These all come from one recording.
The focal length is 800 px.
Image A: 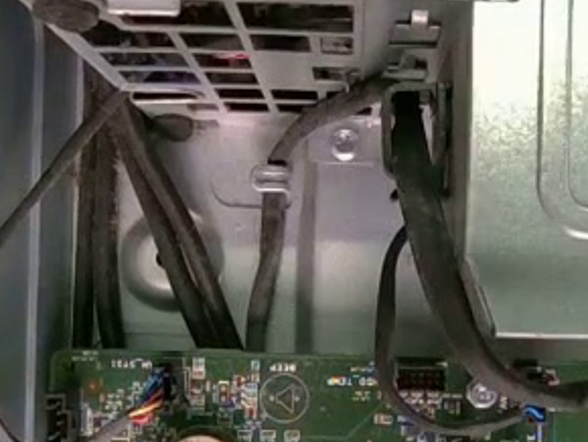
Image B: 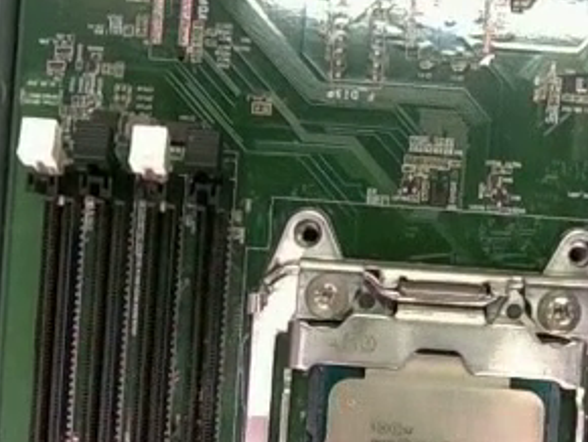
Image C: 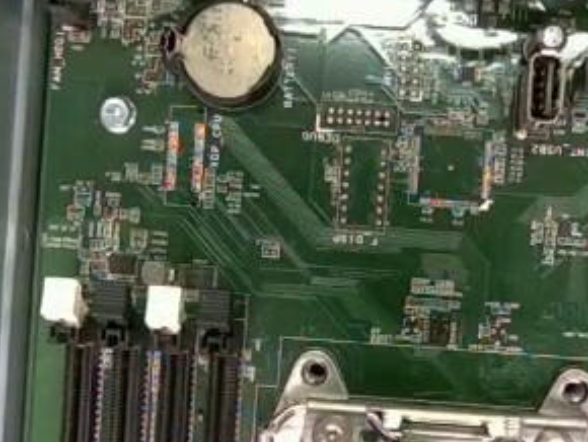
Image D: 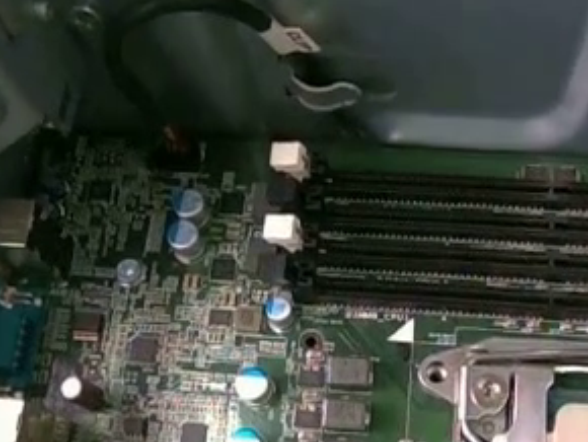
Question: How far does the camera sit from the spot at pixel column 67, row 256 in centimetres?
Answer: 22.0

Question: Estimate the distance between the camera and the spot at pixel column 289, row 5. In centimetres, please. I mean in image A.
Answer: 13.6

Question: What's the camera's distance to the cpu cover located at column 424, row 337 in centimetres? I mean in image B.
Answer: 15.4

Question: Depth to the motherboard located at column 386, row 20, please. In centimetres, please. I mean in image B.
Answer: 16.8

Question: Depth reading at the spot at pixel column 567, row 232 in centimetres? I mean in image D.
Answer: 20.4

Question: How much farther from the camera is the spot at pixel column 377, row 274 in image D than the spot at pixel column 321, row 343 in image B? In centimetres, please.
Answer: 5.1

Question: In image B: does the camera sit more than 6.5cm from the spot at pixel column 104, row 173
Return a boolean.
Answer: true

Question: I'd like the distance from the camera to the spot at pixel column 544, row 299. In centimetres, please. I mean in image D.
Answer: 19.7

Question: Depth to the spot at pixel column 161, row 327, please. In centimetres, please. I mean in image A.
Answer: 22.3

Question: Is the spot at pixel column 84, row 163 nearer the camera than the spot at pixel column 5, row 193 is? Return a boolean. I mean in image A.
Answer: false

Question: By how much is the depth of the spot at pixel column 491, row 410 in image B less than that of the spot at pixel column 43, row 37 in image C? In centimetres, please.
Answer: 3.1

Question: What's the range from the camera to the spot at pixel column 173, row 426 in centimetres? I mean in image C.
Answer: 17.0

